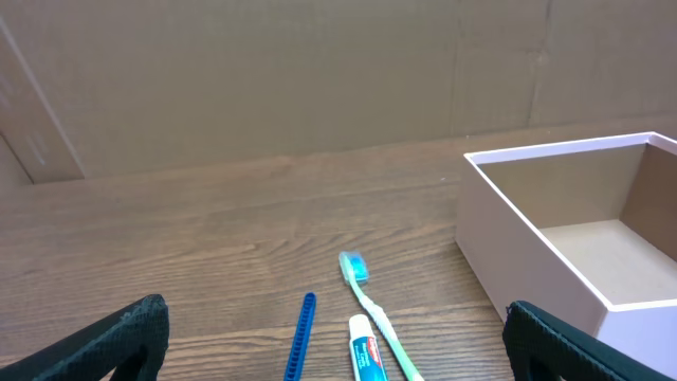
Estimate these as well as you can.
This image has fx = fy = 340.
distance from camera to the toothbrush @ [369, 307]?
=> 29.2 cm
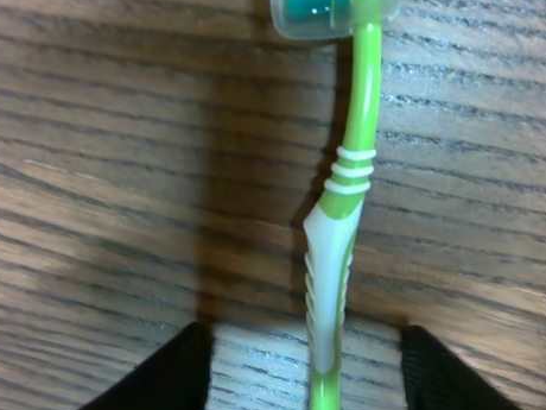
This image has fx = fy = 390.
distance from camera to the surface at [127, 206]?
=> 9.1 cm
